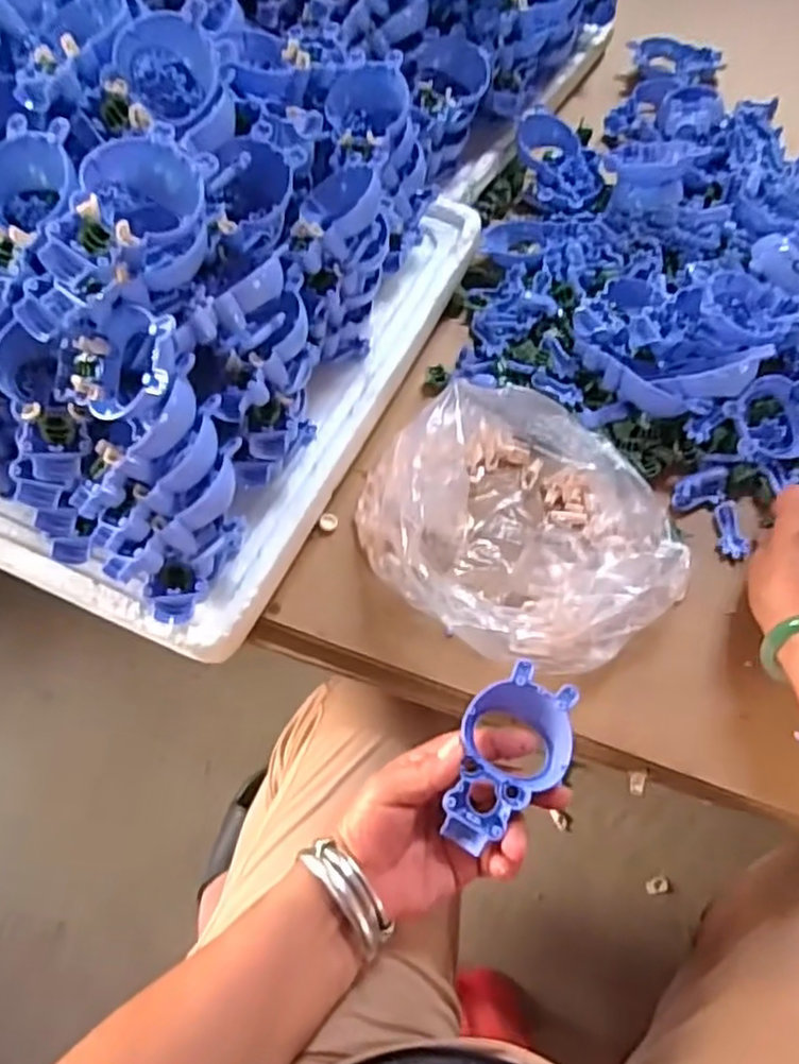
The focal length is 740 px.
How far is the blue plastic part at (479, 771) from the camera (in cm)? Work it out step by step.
Endpoints: (525, 661), (479, 857)
Real size ≈ 11.2 cm
Size in the image = √((525 - 479)² + (857 - 661)²) = 201 px
Distance from the camera = focal length × real size / size in the image = 740 × 11.2 / 201 = 41.2 cm
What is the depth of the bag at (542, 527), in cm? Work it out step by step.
Endpoints: (399, 432), (656, 620)
Real size ≈ 21.2 cm
Size in the image = √((656 - 399)² + (620 - 432)²) = 318 px
Distance from the camera = focal length × real size / size in the image = 740 × 21.2 / 318 = 49.3 cm
